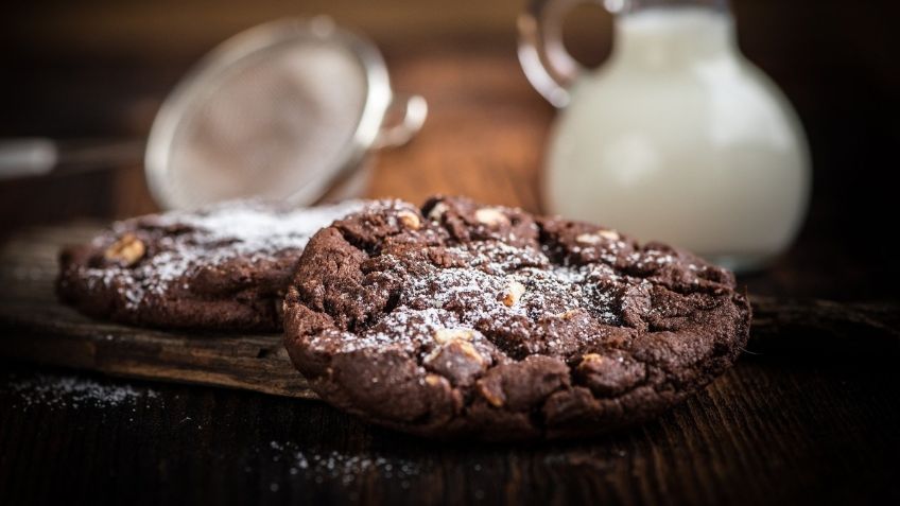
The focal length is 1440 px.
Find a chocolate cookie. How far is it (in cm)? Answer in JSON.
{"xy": [504, 323], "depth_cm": 26.1}
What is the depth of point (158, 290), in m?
0.287
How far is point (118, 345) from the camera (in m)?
0.286
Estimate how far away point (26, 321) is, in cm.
29.6
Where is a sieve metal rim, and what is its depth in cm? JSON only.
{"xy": [248, 50], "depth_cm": 44.9}
